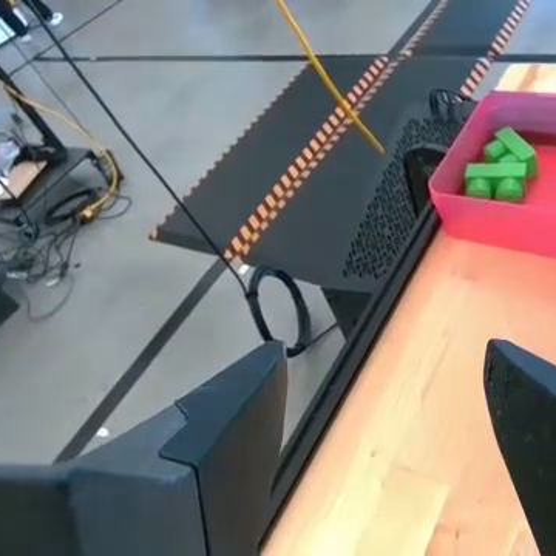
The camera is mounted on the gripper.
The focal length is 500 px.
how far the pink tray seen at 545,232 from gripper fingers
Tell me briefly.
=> 0.40 meters, roughly.
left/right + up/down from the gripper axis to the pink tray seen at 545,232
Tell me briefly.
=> Move 0.18 meters to the right and 0.06 meters down.
